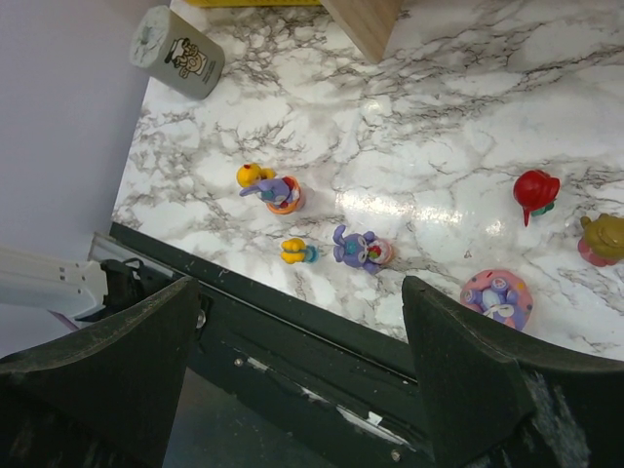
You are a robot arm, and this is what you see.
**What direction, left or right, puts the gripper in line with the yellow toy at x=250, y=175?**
Left

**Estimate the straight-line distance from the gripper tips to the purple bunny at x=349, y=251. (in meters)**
0.256 m

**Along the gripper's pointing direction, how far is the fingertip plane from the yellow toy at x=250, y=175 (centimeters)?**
30.6 cm

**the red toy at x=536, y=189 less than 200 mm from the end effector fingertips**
No

